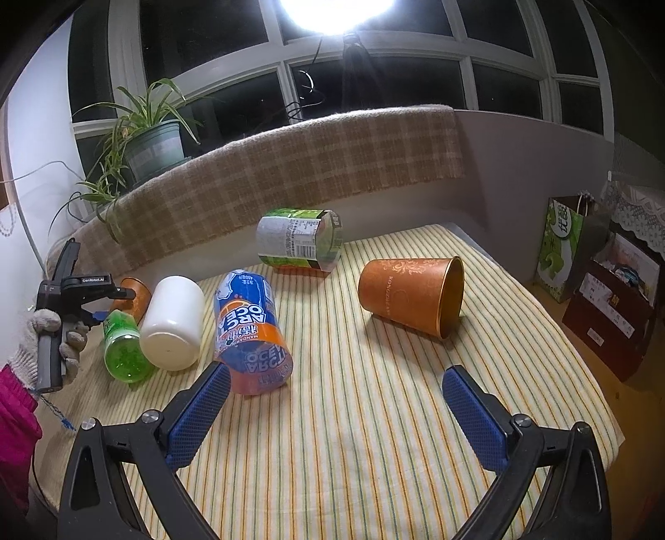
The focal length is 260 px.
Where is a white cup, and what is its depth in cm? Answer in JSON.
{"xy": [173, 322], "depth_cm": 21.9}
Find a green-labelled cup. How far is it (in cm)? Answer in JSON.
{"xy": [297, 241], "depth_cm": 30.5}
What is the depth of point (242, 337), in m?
0.178
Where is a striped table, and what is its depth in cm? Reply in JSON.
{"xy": [374, 416], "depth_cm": 17.5}
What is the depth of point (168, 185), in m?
0.318
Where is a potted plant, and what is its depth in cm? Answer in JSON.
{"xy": [146, 137], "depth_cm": 34.7}
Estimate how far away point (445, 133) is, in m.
0.336
